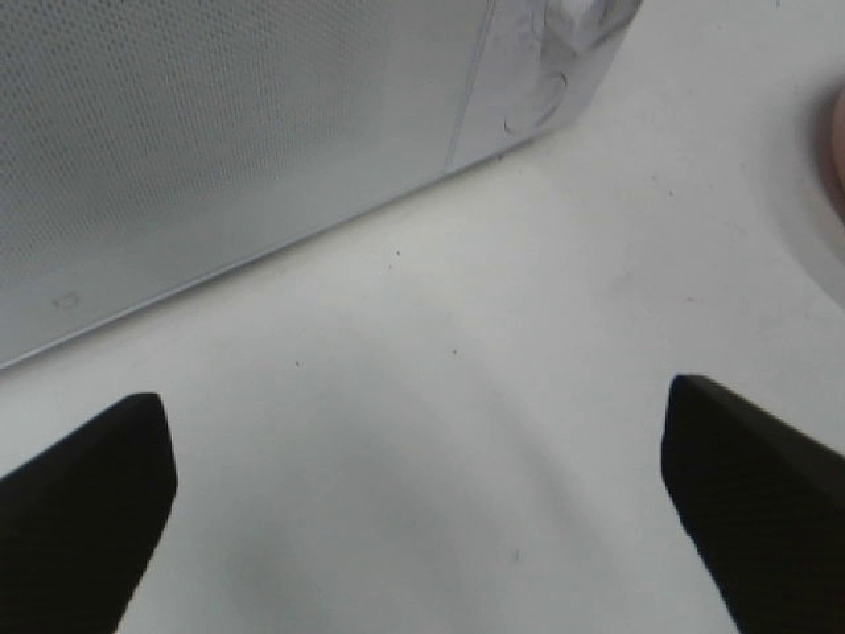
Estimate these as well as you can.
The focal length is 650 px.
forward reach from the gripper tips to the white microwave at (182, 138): 0.106 meters
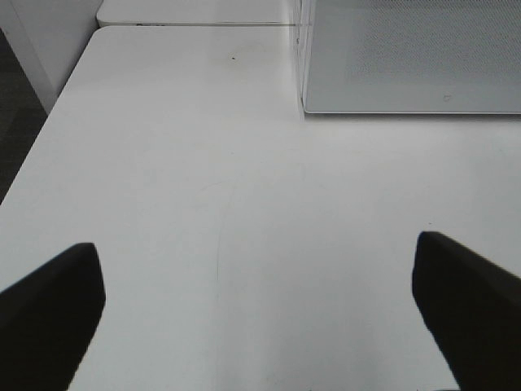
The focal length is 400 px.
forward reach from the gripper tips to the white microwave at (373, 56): 0.375 meters
